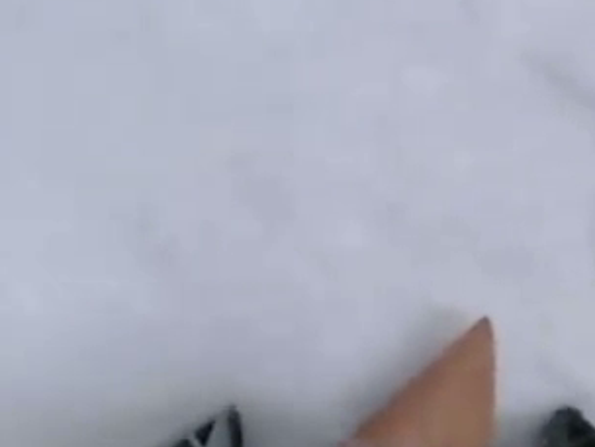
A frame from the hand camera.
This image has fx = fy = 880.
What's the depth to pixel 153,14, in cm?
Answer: 9.6 centimetres.
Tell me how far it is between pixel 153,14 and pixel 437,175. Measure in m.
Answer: 0.036 metres.
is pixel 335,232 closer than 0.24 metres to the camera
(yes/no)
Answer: Yes.
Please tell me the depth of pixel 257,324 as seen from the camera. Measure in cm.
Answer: 11.0 centimetres.
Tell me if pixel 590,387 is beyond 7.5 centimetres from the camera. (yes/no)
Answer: Yes.
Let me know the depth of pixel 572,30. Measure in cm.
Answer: 9.7 centimetres.
